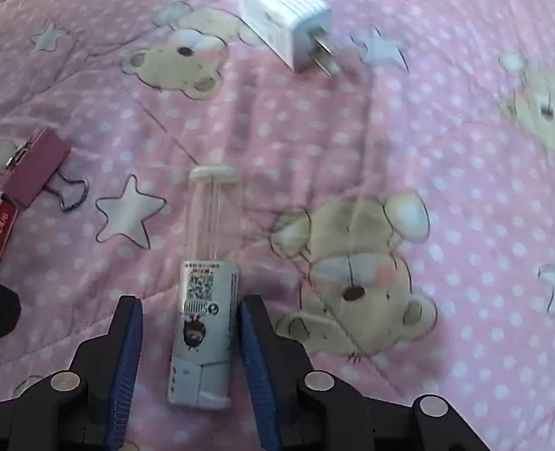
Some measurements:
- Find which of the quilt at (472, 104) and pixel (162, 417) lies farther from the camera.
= quilt at (472, 104)
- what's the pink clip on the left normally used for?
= it's normally used for holding sheets of paper together.
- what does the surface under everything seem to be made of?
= it looks like soft, quilted fabric.
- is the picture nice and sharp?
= no, it's rather soft and blurry, especially toward the top.
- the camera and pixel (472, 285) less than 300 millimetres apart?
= Yes.
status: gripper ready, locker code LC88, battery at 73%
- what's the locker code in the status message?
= it's LC88
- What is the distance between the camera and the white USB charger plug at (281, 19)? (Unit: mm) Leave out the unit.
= 135
